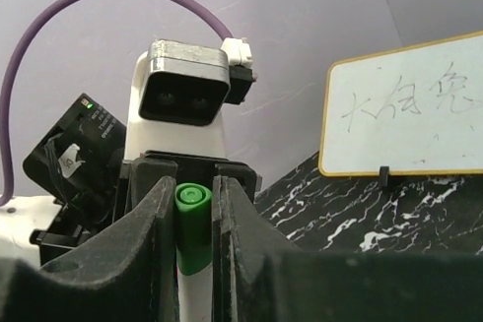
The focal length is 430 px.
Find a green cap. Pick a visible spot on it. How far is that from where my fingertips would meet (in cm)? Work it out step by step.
Where the fingertips would meet: pixel (194, 186), depth ~ 14.9 cm
Green cap: pixel (192, 196), depth ~ 12.8 cm
Forward = object depth - fingertip depth = 12.8 - 14.9 = -2.1 cm
Right of the fingertips ~ 0.1 cm
Down from the fingertips ~ 0.1 cm
Straight-line distance = sqrt(forward**2 + right**2 + down**2) = sqrt((-2.1)**2 + 0.1**2 + 0.1**2) = 2.1 cm
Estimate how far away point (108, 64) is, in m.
0.683
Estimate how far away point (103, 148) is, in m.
0.282
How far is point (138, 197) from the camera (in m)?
0.206
